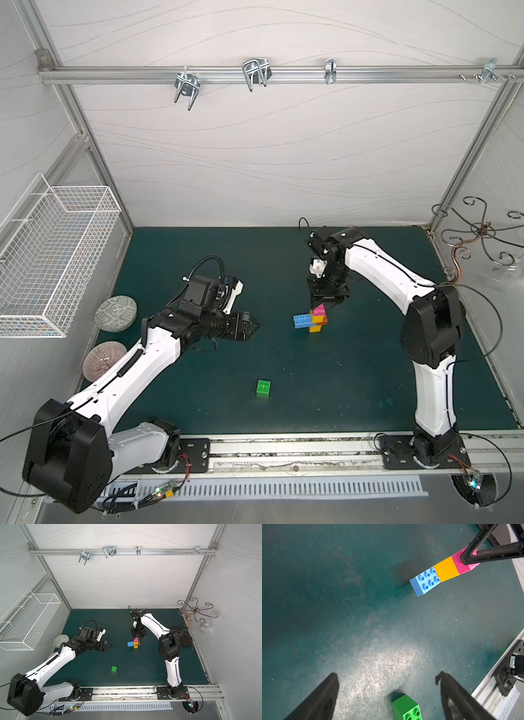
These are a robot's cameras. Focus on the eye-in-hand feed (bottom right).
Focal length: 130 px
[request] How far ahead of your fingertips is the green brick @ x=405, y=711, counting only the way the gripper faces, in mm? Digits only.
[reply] 49
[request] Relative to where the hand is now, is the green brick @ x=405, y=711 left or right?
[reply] right
